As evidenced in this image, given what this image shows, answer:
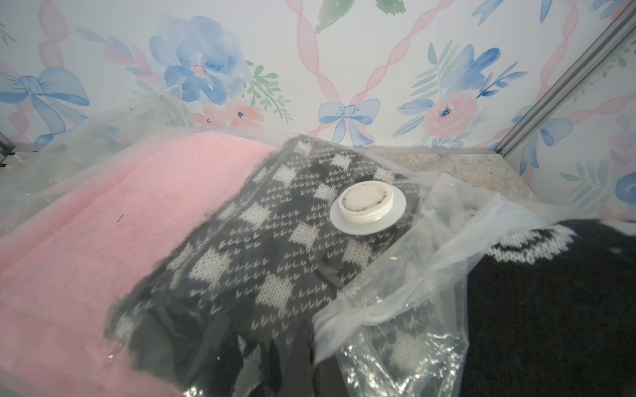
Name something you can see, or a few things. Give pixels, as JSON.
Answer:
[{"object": "vacuum bag", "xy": [406, 285]}]

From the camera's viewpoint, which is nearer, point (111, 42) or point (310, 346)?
point (310, 346)

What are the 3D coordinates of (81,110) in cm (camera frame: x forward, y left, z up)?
(40.6, 42.5, 15.8)

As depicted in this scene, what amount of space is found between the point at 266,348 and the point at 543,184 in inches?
31.19

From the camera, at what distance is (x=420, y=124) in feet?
1.845

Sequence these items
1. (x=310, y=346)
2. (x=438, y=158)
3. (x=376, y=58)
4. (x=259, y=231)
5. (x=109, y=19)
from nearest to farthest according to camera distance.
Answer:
(x=310, y=346)
(x=259, y=231)
(x=109, y=19)
(x=376, y=58)
(x=438, y=158)

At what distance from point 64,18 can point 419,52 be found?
0.573 metres

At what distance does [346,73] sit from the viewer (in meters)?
0.440

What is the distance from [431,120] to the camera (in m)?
0.558

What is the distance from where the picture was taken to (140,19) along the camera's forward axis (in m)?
0.329

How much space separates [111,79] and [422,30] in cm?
55.3

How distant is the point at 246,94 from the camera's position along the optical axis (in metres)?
0.437

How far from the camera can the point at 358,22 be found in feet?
1.243

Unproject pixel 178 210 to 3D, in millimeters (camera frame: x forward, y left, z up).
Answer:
(182, 110, -7)

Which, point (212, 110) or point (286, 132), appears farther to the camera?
point (286, 132)

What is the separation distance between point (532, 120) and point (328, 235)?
73.5 cm

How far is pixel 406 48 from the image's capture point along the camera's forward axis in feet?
1.384

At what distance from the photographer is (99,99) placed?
0.398 m
